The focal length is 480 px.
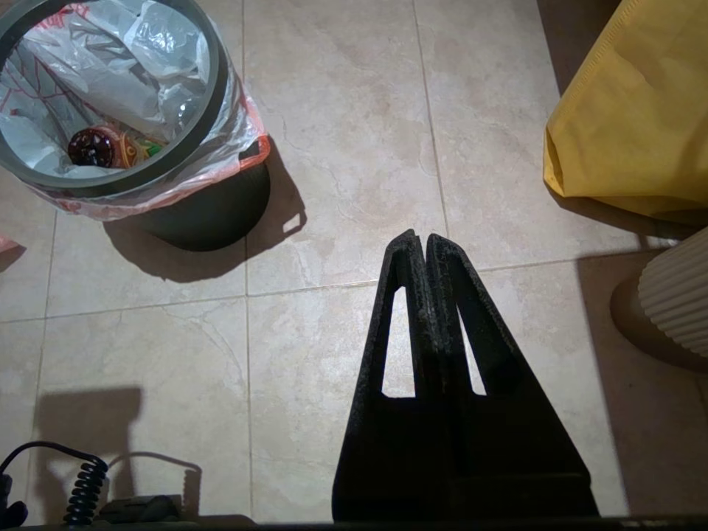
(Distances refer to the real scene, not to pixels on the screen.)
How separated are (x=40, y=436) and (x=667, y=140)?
2.934ft

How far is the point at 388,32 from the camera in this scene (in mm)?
808

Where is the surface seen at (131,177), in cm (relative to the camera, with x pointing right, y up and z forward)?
(-21.6, 8.6, 47.7)

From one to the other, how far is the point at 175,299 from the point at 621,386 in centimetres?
64.8

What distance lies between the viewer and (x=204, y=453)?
65.6cm

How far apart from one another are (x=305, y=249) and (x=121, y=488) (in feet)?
1.34

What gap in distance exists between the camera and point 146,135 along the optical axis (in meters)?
0.63

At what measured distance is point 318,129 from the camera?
0.78 meters

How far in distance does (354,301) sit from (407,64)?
409 millimetres

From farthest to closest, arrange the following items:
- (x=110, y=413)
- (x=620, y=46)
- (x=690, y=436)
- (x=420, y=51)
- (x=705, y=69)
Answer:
(x=420, y=51) → (x=110, y=413) → (x=690, y=436) → (x=620, y=46) → (x=705, y=69)

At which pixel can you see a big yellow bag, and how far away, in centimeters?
(697, 103), 45.2 centimeters

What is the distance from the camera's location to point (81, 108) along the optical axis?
0.59m

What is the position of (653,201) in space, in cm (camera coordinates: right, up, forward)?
(39.7, 8.5, 59.9)

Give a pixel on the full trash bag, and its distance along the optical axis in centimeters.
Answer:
[108, 80], 55.7 centimeters

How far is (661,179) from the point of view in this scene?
536 millimetres

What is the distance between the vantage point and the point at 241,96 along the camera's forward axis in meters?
0.53

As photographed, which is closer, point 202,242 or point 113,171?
point 113,171

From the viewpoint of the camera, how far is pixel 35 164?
1.625 ft

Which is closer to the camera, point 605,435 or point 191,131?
point 191,131

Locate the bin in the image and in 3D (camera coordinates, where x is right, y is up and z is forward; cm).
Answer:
[210, 214], at (-18.6, 6.5, 63.0)
